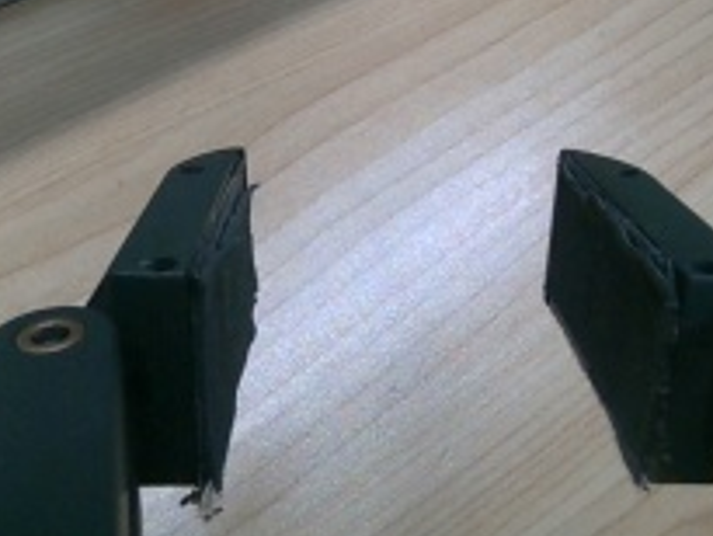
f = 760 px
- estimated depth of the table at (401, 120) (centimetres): 19.3
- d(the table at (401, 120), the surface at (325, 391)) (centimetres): 7.4
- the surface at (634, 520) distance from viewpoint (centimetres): 15.6
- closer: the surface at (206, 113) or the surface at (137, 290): surface at (137, 290)
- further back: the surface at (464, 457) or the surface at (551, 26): surface at (551, 26)
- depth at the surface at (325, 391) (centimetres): 16.0
